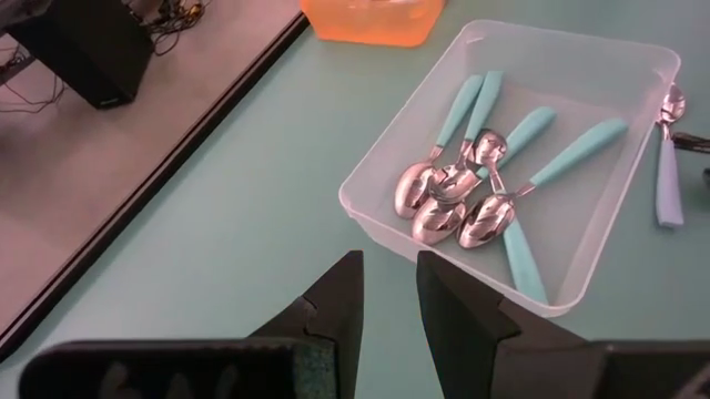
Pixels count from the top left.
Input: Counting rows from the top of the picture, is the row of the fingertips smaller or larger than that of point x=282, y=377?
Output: Smaller.
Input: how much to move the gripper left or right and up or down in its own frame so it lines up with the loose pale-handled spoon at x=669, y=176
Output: Right: 251 millimeters and down: 26 millimeters.
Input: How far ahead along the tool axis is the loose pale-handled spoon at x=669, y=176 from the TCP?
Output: 193 millimeters.
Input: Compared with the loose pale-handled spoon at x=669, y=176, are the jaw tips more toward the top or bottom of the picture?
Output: Bottom.
